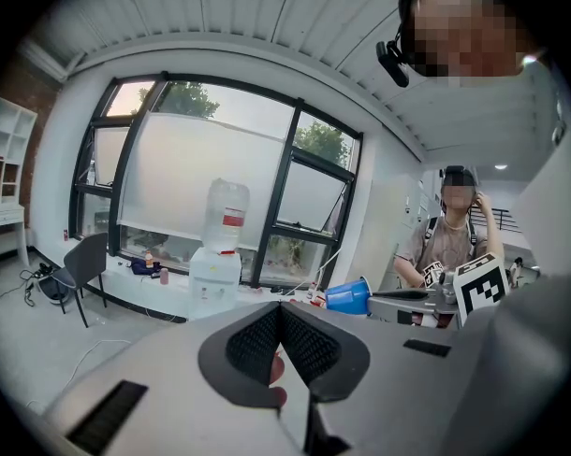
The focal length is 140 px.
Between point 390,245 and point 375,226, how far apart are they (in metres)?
0.258

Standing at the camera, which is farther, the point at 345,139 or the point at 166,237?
the point at 345,139

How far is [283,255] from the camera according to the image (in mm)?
1654

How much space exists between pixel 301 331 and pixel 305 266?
1767mm

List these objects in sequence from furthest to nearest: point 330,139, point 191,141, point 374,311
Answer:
point 330,139 > point 191,141 > point 374,311

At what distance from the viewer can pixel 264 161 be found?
1378 millimetres

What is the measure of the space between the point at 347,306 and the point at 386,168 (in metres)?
1.878

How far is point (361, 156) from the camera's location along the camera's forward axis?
1.613 metres

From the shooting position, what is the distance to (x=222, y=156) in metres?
1.248

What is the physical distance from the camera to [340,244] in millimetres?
1669

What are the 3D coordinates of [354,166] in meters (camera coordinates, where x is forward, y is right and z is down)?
(1.666, 0.895, -0.804)

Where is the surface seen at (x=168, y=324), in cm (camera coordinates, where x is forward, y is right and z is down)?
(91.3, -107.7, 89.1)

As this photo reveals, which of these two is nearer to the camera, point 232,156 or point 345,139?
point 232,156

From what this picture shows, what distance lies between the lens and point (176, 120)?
3.378 feet

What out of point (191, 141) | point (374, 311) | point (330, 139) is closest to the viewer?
point (374, 311)

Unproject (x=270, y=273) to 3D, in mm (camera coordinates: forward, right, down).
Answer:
(1633, -173, 544)

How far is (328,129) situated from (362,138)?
51.3cm

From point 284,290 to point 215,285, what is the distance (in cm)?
93.3

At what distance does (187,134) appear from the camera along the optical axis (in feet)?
3.610

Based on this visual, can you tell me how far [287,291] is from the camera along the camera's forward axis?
1.527 metres

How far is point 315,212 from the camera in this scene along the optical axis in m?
1.706

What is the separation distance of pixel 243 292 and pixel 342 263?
44.65 inches

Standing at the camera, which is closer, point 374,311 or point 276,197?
point 374,311
